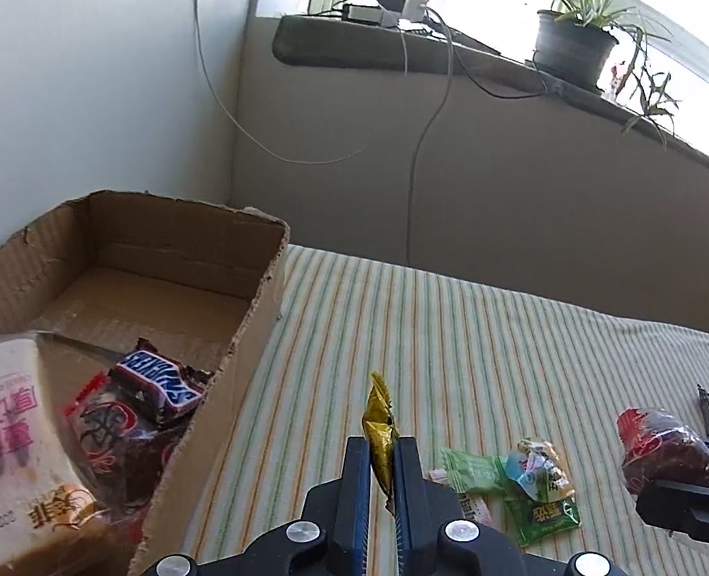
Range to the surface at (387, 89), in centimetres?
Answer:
56.4 cm.
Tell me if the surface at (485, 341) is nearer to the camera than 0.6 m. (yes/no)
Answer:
Yes.
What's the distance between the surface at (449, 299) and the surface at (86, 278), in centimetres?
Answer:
26.9 cm.
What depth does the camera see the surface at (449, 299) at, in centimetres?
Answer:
31.2 cm.
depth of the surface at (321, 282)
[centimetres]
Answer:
30.3 cm.
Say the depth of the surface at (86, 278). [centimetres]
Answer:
25.7 cm.
